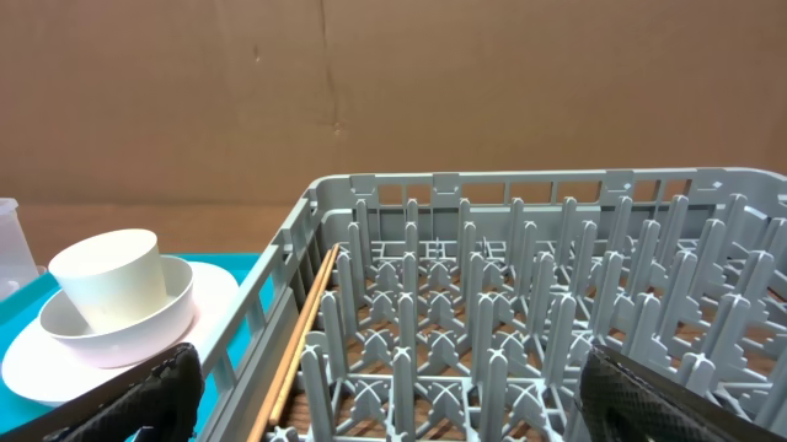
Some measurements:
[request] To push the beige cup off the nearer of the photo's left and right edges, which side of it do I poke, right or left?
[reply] right
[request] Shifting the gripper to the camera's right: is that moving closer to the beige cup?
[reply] no
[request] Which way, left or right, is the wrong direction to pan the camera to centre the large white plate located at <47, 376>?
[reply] right
